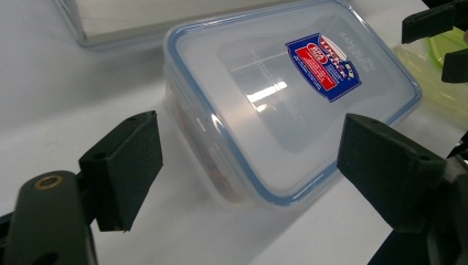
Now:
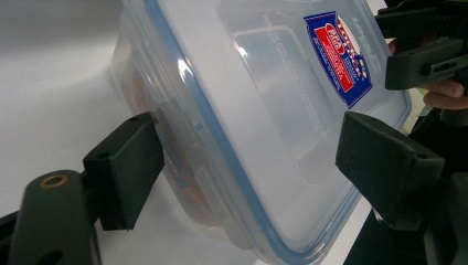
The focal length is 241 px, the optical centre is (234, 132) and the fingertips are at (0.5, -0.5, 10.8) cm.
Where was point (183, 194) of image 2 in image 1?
[214, 177]
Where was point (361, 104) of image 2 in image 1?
[346, 98]
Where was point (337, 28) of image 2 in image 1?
[319, 44]
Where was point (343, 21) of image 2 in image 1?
[328, 38]
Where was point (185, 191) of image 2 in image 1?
[214, 173]
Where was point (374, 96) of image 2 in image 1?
[365, 91]
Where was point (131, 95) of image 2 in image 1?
[177, 115]
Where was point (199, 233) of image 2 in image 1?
[232, 210]
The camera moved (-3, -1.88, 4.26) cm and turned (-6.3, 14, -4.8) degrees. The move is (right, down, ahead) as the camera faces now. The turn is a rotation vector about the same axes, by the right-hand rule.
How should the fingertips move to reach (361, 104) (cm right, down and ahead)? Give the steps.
Same point in image 1: (346, 98)
Lens distortion: small
With the camera's turn undone = (346, 98) rotated by (6.3, -14, 4.8) degrees = (285, 81)
Disparity in x = 285 − 361 = -76 px
Pixels from centre = 285 − 234 = 51 px
Depth = (focal length × move right − pixels from centre × move ahead) ÷ disparity = (241 × (-3) − 51 × 4.26) ÷ (-76) = (-723 − 217.26) ÷ (-76) = -940.26 ÷ (-76) = 12.4 cm
Right of the camera = (x − centre x) × depth ÷ focal length = (361 − 234) × 12.4 ÷ 241 = 6.5 cm
Down from the camera = (y − centre y) × depth ÷ focal length = (104 − 132) × 12.4 ÷ 241 = -1.4 cm
Offset = (right, down, depth) − fingertips = (6.5, -1.4, 12.4) − (0.5, -0.5, 10.8) = (6.0, -0.9, 1.6) cm
If I closed now, would that point be between the fingertips? no
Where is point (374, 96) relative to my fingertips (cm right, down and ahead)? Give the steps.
Same point in image 1: (365, 91)
Lens distortion: small
With the camera's turn undone = (365, 91) rotated by (6.3, -14, 4.8) degrees = (302, 76)
Disparity in x = 302 − 374 = -72 px
Pixels from centre = 302 − 234 = 68 px
Depth = (focal length × move right − pixels from centre × move ahead) ÷ disparity = (241 × (-3) − 68 × 4.26) ÷ (-72) = (-723 − 289.68) ÷ (-72) = -1012.68 ÷ (-72) = 14.1 cm
Right of the camera ≈ 8.4 cm
Down from the camera ≈ -2.1 cm
Offset = (right, down, depth) − fingertips = (8.4, -2.1, 14.1) − (0.5, -0.5, 10.8) = (7.9, -1.6, 3.3) cm
If I closed now, would that point be between the fingertips? no
